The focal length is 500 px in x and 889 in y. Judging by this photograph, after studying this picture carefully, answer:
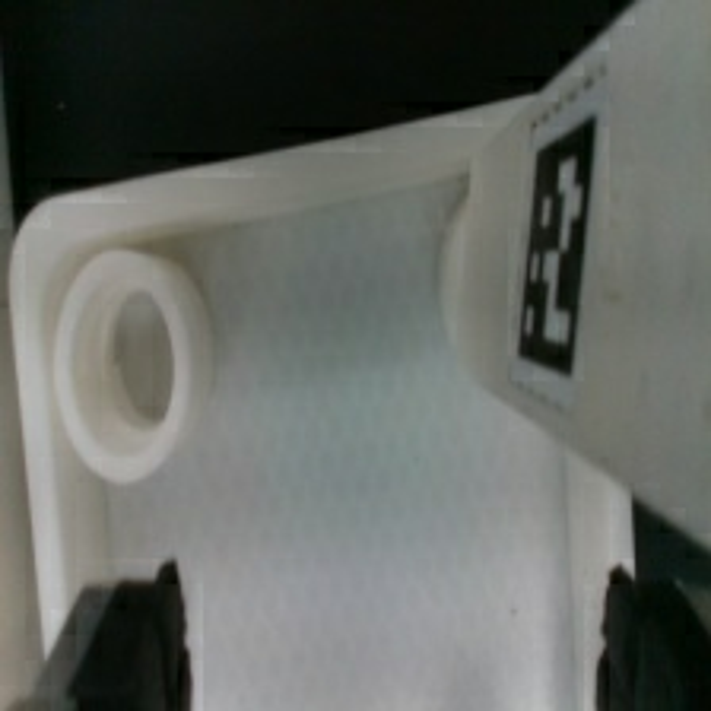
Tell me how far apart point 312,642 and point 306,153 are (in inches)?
3.39

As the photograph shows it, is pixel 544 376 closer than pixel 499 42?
Yes

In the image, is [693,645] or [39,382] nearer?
[693,645]

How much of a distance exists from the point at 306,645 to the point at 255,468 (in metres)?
0.036

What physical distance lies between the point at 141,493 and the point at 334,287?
69 mm

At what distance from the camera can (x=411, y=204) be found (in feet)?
0.512

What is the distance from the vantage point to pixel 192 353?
0.132m

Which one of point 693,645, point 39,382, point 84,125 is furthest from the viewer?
point 84,125

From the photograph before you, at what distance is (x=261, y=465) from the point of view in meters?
0.157

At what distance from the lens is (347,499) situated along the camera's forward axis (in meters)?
0.158

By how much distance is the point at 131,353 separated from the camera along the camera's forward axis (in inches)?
5.98

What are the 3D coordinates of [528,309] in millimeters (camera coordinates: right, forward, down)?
(28, 84, -4)

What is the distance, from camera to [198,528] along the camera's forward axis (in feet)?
0.512

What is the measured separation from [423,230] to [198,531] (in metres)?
0.088

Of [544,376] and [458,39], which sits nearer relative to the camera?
[544,376]

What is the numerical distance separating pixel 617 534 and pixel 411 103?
0.313 ft

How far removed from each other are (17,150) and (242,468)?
86 millimetres

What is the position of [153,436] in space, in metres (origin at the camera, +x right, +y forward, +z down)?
(-0.055, 0.133, 0.013)

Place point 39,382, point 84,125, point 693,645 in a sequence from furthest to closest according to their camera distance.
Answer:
1. point 84,125
2. point 39,382
3. point 693,645

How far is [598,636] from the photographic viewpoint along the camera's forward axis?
0.159m

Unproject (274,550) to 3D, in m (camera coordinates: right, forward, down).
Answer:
(-0.027, 0.158, 0.036)

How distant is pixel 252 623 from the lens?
0.519ft

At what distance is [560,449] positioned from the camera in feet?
0.529
